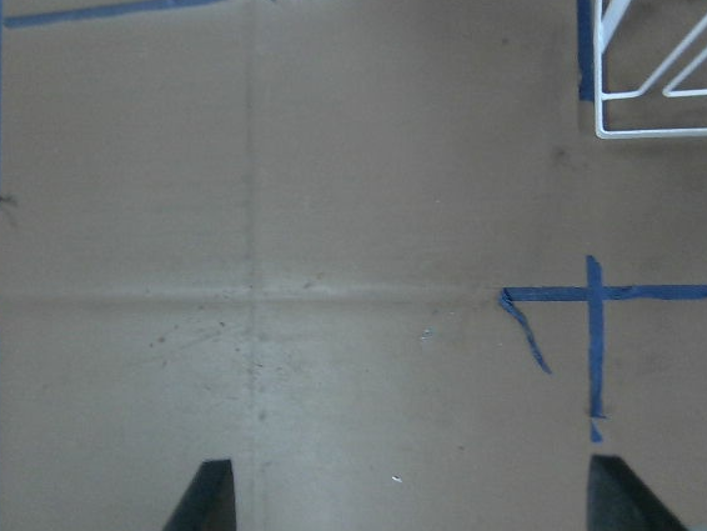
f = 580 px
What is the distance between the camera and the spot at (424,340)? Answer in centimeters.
42.5 cm
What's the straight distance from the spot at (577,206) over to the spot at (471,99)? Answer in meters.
0.109 m
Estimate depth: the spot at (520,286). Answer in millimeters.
411 mm
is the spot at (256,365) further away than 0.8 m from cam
No
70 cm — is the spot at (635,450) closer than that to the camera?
Yes
